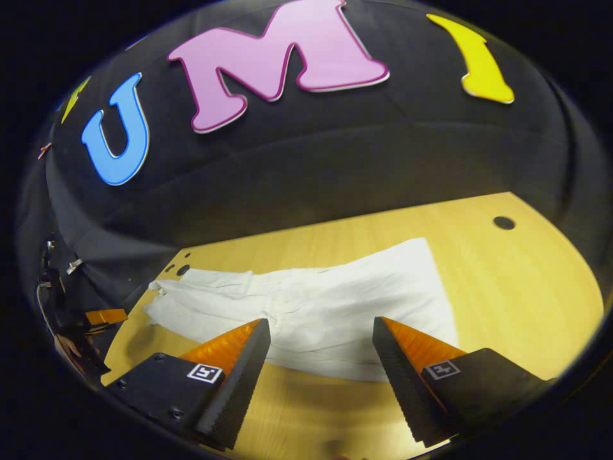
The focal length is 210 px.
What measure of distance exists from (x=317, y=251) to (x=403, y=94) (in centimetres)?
38.4

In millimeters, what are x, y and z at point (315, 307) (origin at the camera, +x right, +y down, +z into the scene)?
(12, 121, 263)

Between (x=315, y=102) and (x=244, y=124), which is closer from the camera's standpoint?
(x=315, y=102)

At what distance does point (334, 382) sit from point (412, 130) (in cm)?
46.1

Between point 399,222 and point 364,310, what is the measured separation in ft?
0.859

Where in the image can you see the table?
[530,299]

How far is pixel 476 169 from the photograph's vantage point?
32.4 centimetres

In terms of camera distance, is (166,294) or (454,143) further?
(166,294)

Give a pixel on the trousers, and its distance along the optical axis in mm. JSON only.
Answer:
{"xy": [313, 306], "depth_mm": 265}

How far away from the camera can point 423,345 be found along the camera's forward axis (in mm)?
87

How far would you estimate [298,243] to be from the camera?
464 mm

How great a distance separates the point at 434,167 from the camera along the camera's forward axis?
0.345 m

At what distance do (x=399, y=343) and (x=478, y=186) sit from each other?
0.491m

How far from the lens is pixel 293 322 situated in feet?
0.816

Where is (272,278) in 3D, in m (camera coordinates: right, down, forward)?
(-0.063, 0.103, 0.370)

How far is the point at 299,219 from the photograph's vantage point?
491 mm

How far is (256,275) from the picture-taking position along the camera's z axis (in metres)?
0.402

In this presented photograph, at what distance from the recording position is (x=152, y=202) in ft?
1.531

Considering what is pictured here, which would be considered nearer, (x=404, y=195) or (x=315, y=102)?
(x=315, y=102)
